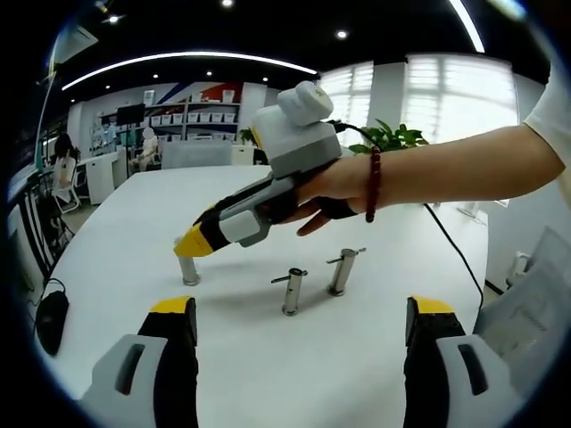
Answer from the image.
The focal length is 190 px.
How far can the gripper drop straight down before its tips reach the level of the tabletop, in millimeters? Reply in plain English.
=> The drop is 82 mm.
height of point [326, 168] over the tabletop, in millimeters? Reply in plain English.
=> It's 161 mm up.
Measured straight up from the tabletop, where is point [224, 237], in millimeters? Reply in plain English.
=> It's 93 mm up.
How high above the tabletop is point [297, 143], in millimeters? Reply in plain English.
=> Its height is 178 mm.
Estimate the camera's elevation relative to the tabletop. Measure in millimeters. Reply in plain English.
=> It's 181 mm up.
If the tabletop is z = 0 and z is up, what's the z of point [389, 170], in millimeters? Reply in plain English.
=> It's 171 mm up.
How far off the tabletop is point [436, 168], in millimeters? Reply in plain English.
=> It's 184 mm up.
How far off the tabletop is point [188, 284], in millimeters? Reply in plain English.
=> Its height is 0 mm.
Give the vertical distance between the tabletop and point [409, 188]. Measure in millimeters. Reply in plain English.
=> It's 161 mm up.
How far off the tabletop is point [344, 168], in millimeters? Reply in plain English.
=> Its height is 164 mm.
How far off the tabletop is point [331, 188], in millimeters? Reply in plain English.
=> Its height is 145 mm.
